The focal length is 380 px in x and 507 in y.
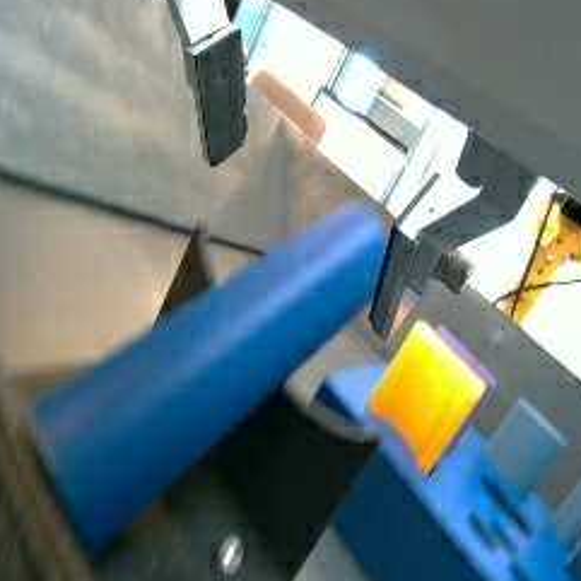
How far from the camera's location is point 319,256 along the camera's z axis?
16.1cm

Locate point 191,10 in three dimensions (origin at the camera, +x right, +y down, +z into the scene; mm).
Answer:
(-32, -67, 119)

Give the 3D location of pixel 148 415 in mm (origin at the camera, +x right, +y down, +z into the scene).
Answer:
(-43, 28, 111)

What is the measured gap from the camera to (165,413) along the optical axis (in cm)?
11.4

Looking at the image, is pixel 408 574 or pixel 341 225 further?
pixel 408 574

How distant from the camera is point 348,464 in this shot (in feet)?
0.512

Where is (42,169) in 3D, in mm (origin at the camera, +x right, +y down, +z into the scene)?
(-188, -68, 277)

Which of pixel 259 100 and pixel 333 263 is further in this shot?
pixel 259 100

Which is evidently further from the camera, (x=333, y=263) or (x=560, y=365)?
(x=560, y=365)

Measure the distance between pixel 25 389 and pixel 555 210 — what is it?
65.3 cm

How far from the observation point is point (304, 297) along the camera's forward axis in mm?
150

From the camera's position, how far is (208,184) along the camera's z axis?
45.8 cm

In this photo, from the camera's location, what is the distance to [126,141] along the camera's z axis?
351mm

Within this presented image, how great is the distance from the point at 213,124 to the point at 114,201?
0.757 feet

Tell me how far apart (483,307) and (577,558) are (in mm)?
308

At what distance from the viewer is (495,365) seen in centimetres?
51.9

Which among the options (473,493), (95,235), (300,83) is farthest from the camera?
(300,83)

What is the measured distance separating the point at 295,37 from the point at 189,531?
12.683 feet

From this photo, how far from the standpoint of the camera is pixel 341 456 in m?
0.157

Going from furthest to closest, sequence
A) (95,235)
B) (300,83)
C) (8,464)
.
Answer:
(300,83) → (95,235) → (8,464)

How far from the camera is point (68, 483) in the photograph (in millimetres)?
98

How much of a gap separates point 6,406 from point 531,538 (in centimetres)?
32.0

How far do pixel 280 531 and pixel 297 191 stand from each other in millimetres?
530
